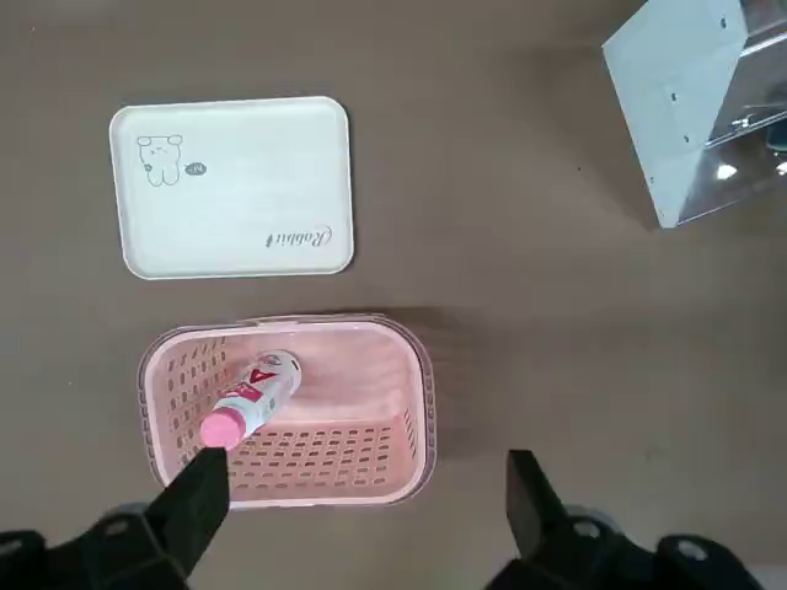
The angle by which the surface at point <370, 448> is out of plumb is 7 degrees.
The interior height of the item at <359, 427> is 17.0 centimetres.
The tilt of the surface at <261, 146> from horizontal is 1 degree.
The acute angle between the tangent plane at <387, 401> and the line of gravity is 86 degrees.
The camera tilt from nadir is 8 degrees.
